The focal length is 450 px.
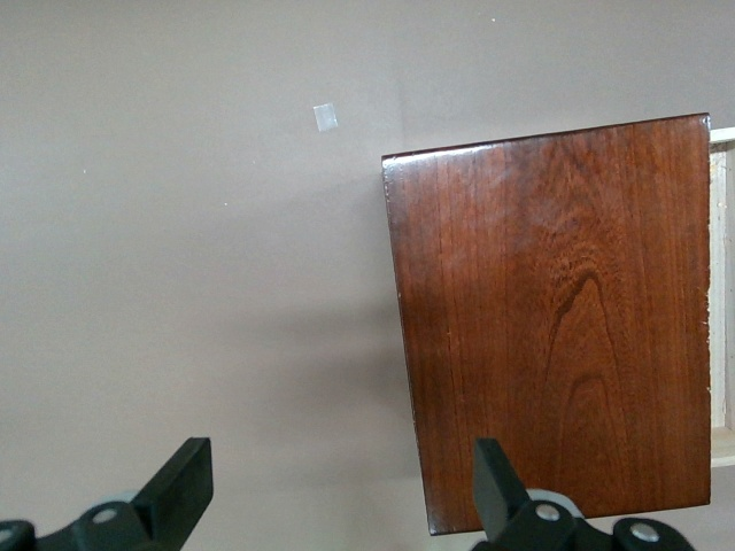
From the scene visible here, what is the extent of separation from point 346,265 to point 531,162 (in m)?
0.286

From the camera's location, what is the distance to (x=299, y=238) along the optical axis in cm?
57.0

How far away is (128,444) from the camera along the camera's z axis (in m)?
0.625

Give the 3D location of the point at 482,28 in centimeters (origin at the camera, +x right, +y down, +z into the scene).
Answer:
(13.3, -29.9, 52.3)

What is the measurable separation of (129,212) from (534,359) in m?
0.513

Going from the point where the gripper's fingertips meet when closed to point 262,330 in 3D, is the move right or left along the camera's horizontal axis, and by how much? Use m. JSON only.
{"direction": "left", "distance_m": 0.134}

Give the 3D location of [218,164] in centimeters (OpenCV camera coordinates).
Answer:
(-19.1, -14.5, 55.6)

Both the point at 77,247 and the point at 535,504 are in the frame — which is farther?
the point at 77,247

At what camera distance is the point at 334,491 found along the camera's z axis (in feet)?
2.077

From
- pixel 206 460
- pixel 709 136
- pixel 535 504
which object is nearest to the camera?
pixel 535 504

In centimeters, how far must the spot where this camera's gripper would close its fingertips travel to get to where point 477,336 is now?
23.2

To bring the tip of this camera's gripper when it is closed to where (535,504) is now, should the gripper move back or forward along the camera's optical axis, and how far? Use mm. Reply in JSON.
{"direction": "back", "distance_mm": 56}

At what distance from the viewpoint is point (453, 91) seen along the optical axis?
0.536 metres

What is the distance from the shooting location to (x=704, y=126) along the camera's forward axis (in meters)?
0.342

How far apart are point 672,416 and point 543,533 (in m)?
0.370

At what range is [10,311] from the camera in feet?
1.949

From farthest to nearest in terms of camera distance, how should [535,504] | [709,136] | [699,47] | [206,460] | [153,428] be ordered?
[153,428] > [699,47] > [709,136] > [206,460] > [535,504]

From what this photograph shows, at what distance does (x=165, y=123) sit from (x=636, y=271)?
54.1 centimetres

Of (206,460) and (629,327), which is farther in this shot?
(629,327)

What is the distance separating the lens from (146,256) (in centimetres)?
57.8

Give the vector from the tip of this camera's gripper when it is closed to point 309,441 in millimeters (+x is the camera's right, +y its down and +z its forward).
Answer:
(-76, 162, 456)

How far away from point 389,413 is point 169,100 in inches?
19.40

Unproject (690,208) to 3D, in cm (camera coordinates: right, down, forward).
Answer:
(25.5, -5.8, 35.2)

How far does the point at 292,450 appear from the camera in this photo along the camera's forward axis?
0.623 metres

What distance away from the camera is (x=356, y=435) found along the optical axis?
61.7 cm

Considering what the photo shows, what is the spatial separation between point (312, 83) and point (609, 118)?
1.192 ft

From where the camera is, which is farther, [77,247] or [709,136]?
[77,247]
